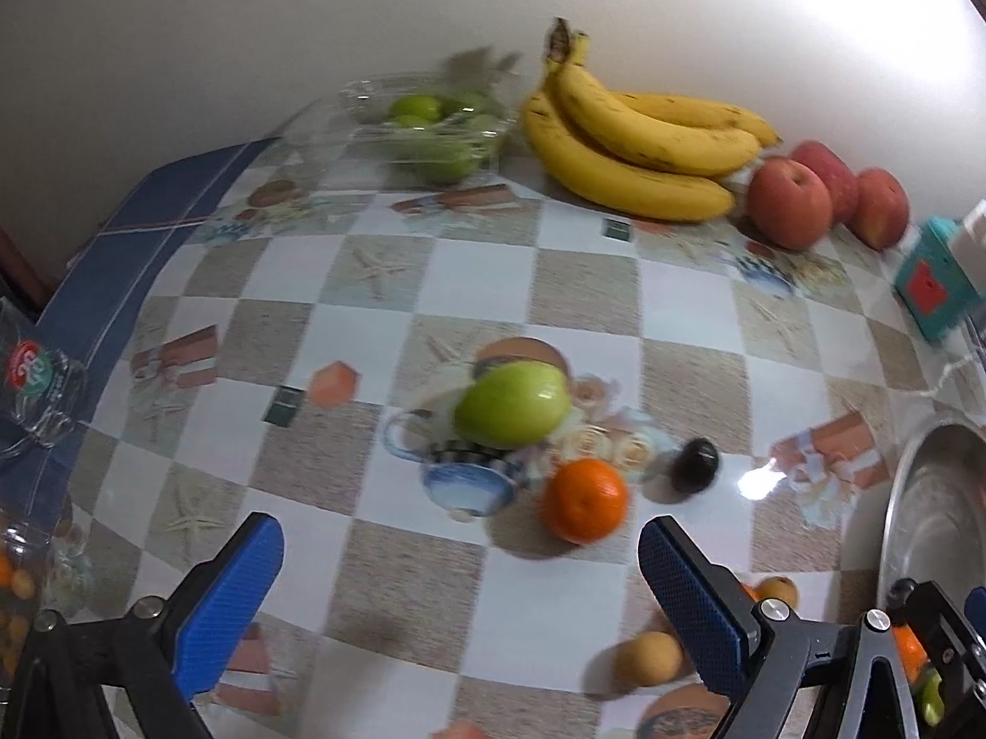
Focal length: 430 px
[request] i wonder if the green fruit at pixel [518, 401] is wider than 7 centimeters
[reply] no
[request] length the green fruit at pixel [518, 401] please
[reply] 5.4 centimeters
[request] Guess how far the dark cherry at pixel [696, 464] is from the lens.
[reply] 17.3 centimeters
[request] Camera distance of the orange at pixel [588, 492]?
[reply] 16.5 centimeters
